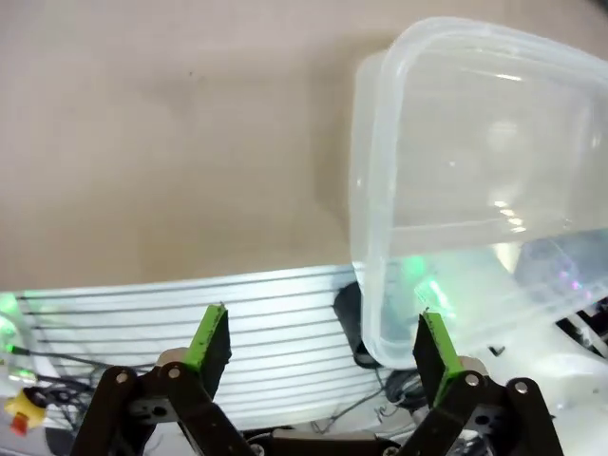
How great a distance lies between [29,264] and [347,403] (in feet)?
2.010

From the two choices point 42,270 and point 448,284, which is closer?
point 42,270

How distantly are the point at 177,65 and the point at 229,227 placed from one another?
4.86 inches

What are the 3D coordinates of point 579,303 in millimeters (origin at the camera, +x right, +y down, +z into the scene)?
(266, 68, 251)

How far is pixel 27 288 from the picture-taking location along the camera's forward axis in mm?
241

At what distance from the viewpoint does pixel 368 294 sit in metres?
0.181

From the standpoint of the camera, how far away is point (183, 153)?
222 millimetres

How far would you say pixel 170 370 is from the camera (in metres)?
0.098

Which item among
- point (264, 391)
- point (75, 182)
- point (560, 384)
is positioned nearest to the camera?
point (75, 182)

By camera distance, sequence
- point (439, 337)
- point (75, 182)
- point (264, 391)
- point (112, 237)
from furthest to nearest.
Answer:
point (264, 391)
point (112, 237)
point (75, 182)
point (439, 337)

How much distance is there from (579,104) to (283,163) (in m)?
0.318

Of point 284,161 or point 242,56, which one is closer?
point 242,56

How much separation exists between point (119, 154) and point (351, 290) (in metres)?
0.361

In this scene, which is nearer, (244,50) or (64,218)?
(244,50)

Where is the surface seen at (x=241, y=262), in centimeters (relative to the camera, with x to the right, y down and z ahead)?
(-5.0, 2.4, 27.1)

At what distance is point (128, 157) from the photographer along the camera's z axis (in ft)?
0.702

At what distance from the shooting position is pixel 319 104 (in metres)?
0.225

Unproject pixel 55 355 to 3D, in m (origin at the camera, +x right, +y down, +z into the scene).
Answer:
(-0.410, 0.203, 0.438)

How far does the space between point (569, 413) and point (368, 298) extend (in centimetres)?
30.8

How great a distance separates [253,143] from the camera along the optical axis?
0.229 metres

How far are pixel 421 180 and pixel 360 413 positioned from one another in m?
0.591

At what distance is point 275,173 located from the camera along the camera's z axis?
24.2 centimetres

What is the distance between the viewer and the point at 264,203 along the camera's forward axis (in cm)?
25.1
